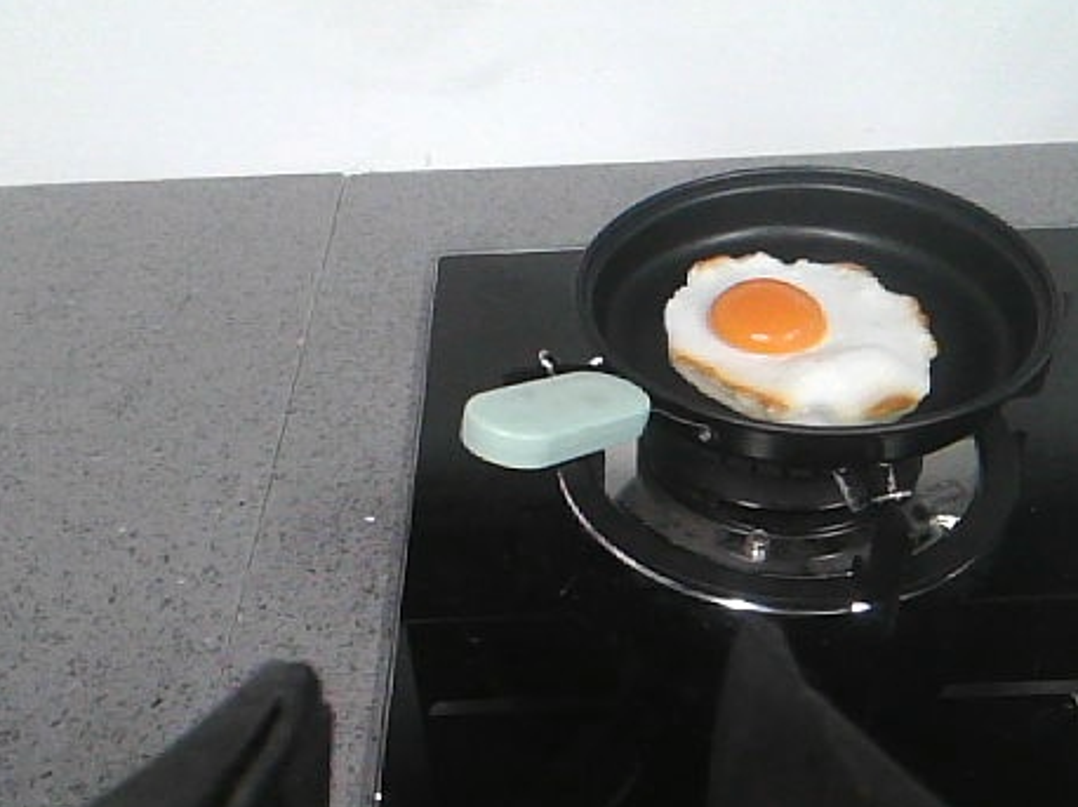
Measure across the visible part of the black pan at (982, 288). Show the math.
Physical size ≈ 15.5 cm
Edge pixels: (582, 317), (1057, 317)
Apparent size = 1057 − 582 = 475 px
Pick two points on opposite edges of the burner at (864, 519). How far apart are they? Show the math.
Physical size ≈ 15.0 cm
Edge pixels: (599, 541), (1010, 508)
Apparent size = √((1010 − 599)² + (541 − 508)²) = 412 px
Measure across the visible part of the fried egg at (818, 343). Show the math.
Physical size ≈ 9.1 cm
Edge pixels: (665, 324), (931, 358)
Apparent size = √((931 − 665)² + (358 − 324)²) = 268 px
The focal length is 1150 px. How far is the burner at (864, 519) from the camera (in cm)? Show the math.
Distance from the camera = focal length × physical size / apparent size = 1150 × 15.0 / 412 = 41.9 cm
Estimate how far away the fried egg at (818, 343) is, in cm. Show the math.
Distance from the camera = focal length × physical size / apparent size = 1150 × 9.1 / 268 = 39.0 cm
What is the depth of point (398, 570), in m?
0.429
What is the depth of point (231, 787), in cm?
9.3
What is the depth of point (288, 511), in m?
0.455
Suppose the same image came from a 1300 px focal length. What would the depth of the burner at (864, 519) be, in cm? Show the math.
Distance from the camera = focal length × physical size / apparent size = 1300 × 15.0 / 412 = 47.3 cm
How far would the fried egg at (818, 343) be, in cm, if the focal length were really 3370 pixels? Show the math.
Distance from the camera = focal length × physical size / apparent size = 3370 × 9.1 / 268 = 114.4 cm
